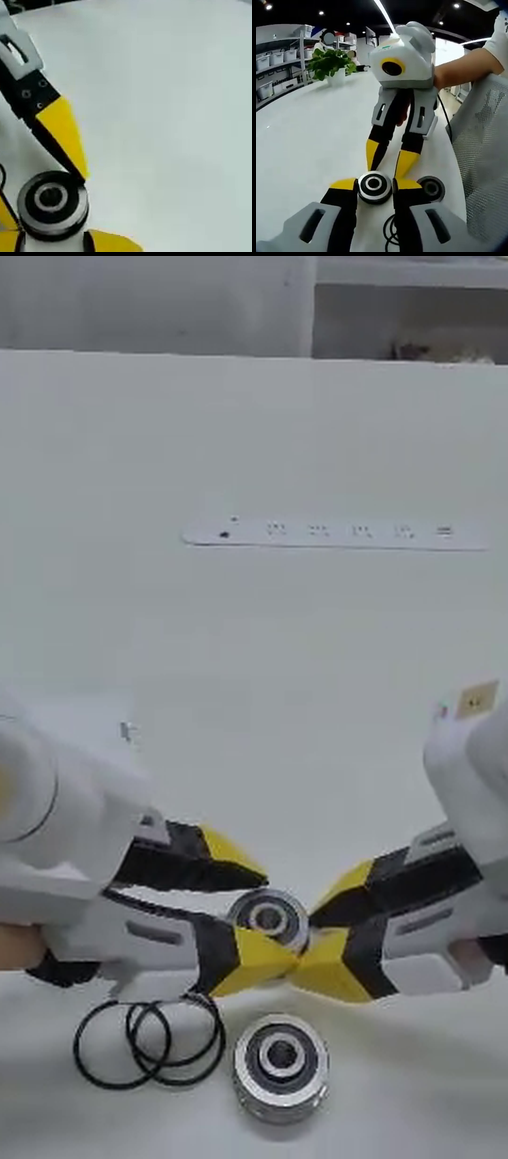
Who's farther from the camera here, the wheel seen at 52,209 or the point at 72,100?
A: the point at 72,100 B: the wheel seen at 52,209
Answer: A
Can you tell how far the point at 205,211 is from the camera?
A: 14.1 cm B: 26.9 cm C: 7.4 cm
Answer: A
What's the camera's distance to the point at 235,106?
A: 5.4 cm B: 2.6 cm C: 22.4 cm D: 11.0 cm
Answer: C
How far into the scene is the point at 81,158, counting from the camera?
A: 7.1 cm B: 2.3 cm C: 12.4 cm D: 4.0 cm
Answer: C
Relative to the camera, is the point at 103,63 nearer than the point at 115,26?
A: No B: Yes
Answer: B
